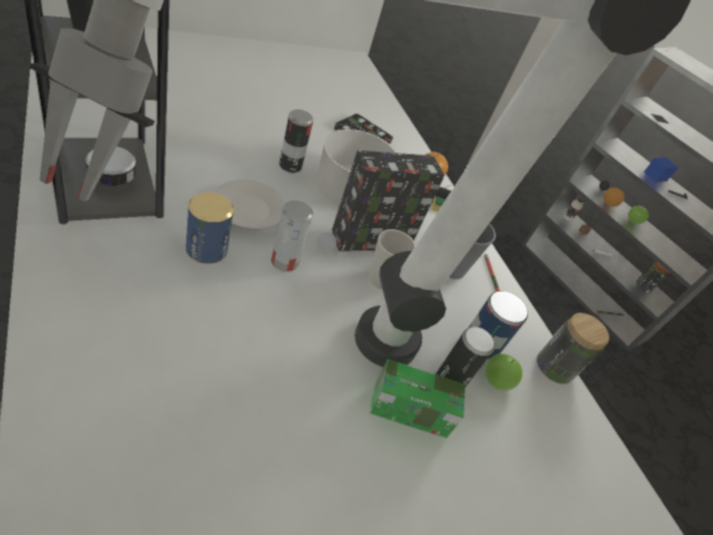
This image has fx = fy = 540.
Input: Could you estimate how far the point at (226, 213) is from the camera in millimetres? Tell me briefly.
Output: Approximately 905 mm.
Input: What's the camera's distance to the point at (418, 198) in millimetres? Tell me briefly.
Output: About 1025 mm.
Input: Tell me how far into the scene the point at (74, 15) sits, measured from the camera. [millimetres] Answer in a sentence.
Output: It's about 824 mm away.
Input: Please report the distance between the lens and the box @ (418, 399). [millimetres] Tell me briefly.
Output: 801 mm.
Input: How much distance separates the camera from the can @ (500, 319) in millimetres? Tell me briefly.
Output: Estimated at 911 mm.
Input: Pick the nearer of the point at (171, 392) and the point at (517, 369). Answer in a sentence.
Output: I'd say the point at (171, 392).
